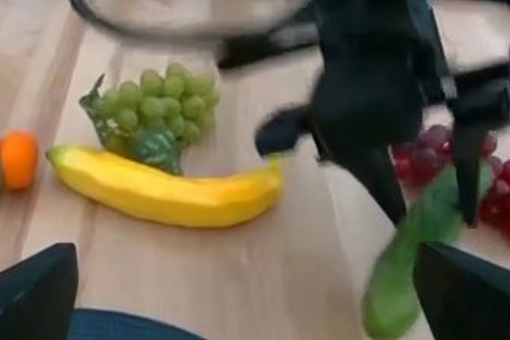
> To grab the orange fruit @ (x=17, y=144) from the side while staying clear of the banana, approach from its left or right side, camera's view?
left
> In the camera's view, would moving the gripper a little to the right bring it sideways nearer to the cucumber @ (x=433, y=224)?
yes
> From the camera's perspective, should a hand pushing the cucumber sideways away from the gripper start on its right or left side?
left
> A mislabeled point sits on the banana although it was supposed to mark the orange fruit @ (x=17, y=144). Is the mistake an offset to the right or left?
right
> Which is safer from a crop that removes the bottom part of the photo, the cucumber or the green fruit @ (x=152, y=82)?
the green fruit
